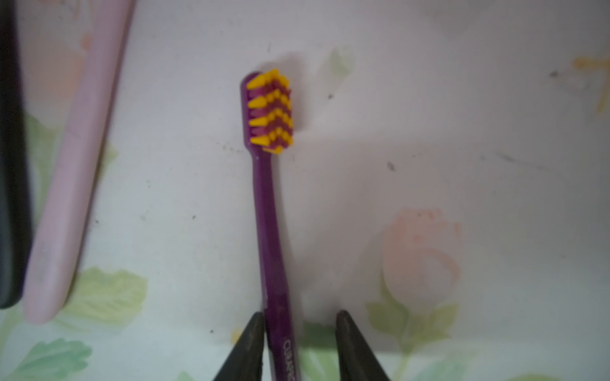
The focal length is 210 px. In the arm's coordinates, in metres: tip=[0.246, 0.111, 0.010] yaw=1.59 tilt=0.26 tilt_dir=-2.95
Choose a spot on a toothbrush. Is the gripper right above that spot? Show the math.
Toothbrush: pixel (56, 248)
Spot straight below the gripper: (301, 315)
Gap right in the image ≈ -0.107 m
Gap up in the image ≈ 0.030 m
Image right, in the arm's axes = (cos(yaw), sin(yaw)) = (cos(1.59), sin(1.59)) = (-0.019, 1.000)
Image up, in the arm's axes = (-sin(yaw), cos(yaw)) = (-1.000, -0.019)
Move = gap right × image right + gap up × image up = -0.107 × (-0.019, 1.000) + 0.030 × (-1.000, -0.019) = (-0.028, -0.108) m
New position = tip + move = (0.246, 0.111) + (-0.028, -0.108) = (0.218, 0.003) m
Length of the move = √((-0.028)² + (-0.108)²) = 0.112 m
Lined up (within 0.02 m)? 0.112 ≥ 0.02, so no
